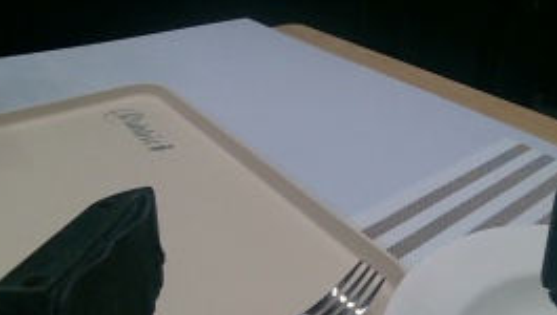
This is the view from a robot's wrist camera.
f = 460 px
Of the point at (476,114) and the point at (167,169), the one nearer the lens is the point at (167,169).
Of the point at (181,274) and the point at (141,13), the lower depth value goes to the point at (181,274).
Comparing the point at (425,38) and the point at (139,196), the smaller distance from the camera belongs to the point at (139,196).
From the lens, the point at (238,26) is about 71.4 centimeters away.
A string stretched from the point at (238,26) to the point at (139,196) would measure 66.1 centimeters.
